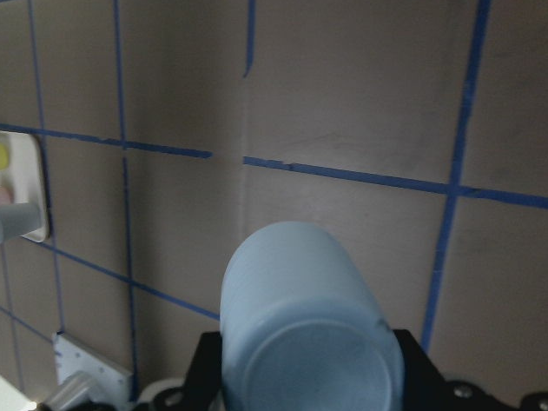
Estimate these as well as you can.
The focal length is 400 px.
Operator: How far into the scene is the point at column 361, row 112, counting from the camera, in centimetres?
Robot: Approximately 41.6 centimetres.
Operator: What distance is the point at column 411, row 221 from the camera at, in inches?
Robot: 16.2 inches or so.
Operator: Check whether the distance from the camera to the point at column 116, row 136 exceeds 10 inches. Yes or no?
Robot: yes
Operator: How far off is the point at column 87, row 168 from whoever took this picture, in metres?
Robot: The depth is 0.703 metres.
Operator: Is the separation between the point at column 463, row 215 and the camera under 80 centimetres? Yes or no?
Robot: yes
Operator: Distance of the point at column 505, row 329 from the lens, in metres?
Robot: It's 0.383 metres away.
